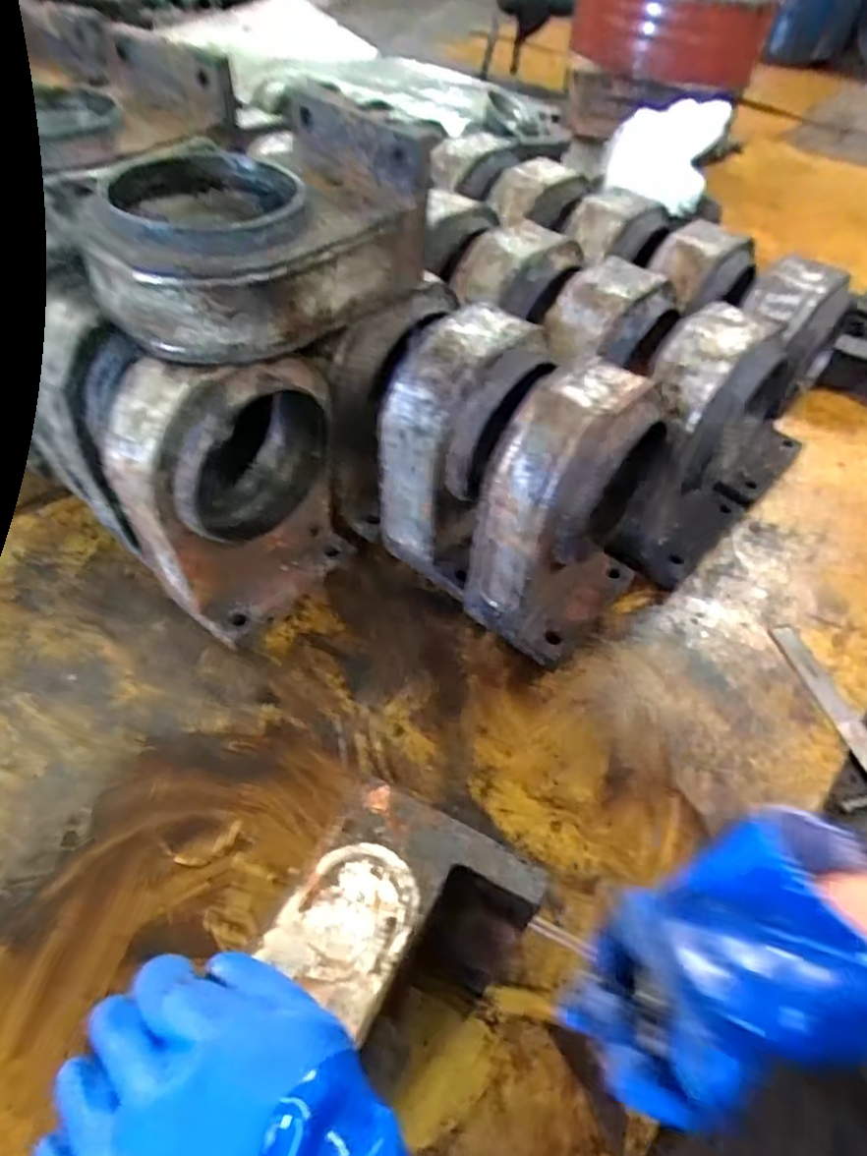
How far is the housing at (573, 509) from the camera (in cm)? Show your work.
Edges: (598, 358), (529, 657)
Actual size ≈ 34.0 cm
Apparent size = √((598 − 529)² + (657 − 358)²) = 307 px
Focal length ≈ 670 px
Distance from the camera = focal length × actual size / apparent size = 670 × 34.0 / 307 = 74.2 cm
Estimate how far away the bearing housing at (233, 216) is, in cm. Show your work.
Edges: (94, 294), (431, 146)
Actual size ≈ 36.0 cm
Apparent size = √((431 − 94)² + (294 − 146)²) = 368 px
Distance from the camera = focal length × actual size / apparent size = 670 × 36.0 / 368 = 65.5 cm
